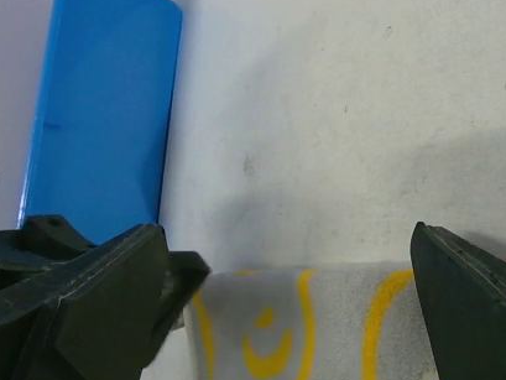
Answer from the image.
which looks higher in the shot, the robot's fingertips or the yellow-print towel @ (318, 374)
The robot's fingertips.
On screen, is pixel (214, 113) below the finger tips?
No.
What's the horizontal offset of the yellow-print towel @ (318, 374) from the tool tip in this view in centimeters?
1.5 cm to the right.
